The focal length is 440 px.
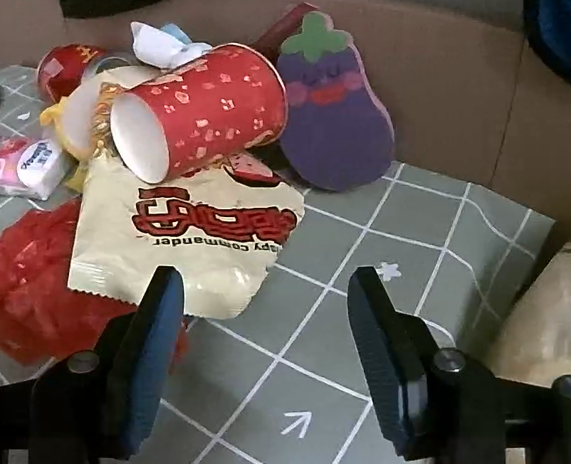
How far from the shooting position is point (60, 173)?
0.29 m

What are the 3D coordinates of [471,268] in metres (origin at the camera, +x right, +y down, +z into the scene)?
(0.107, 0.024, 0.237)

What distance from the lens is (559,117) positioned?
221 millimetres

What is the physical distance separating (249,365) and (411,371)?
13.6 cm

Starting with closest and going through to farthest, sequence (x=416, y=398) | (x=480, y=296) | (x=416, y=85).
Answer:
(x=416, y=398) < (x=480, y=296) < (x=416, y=85)

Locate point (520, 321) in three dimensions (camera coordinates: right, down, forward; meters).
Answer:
(0.110, 0.046, 0.184)

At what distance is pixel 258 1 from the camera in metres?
0.27

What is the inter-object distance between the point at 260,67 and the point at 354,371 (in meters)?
0.17

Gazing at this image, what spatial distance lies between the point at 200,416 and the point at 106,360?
0.12m

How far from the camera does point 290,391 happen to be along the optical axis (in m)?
0.19

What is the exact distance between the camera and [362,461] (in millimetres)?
167

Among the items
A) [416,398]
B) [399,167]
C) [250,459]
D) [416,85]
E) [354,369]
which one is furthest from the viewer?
[399,167]

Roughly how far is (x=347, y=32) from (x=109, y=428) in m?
0.26

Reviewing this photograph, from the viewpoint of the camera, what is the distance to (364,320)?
105 mm

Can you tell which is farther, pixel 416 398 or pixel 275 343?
pixel 275 343

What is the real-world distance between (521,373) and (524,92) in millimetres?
161

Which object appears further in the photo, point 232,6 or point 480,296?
point 232,6

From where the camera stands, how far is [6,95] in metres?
0.42

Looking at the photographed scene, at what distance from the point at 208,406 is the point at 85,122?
216 millimetres

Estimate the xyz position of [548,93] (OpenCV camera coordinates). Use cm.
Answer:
(15.6, -7.5, 21.6)

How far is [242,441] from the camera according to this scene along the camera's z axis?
176 millimetres

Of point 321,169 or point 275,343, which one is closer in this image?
point 275,343

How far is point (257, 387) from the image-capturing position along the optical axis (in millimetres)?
195
